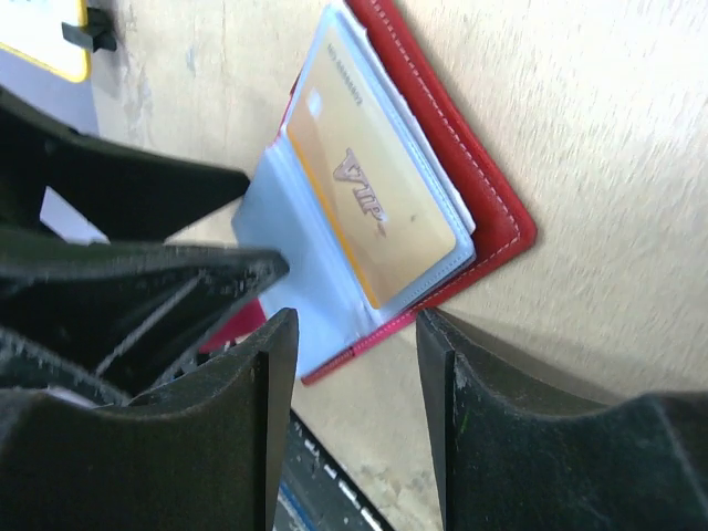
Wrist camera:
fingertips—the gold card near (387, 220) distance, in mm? 35 millimeters.
